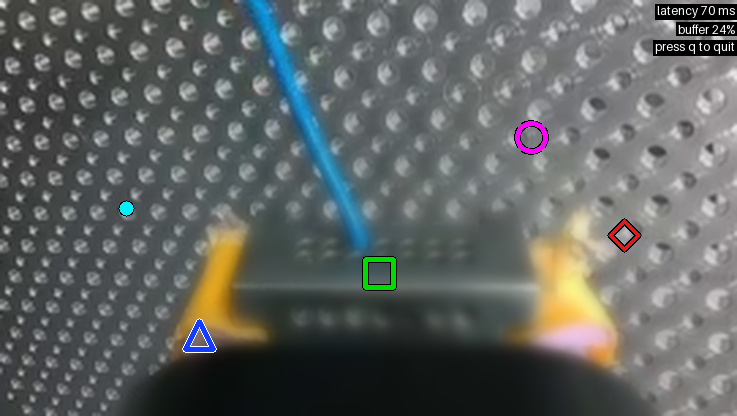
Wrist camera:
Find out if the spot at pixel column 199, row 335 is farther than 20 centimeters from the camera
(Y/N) N
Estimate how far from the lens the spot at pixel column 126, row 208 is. 42.6 centimeters
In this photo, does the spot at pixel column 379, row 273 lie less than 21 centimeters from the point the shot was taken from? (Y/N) Y
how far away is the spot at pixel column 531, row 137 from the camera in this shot 31.7 centimeters
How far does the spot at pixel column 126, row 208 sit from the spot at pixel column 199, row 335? 32.8 centimeters
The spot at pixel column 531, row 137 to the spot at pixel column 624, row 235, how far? 5.3 centimeters
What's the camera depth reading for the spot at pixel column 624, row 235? 32.0 centimeters
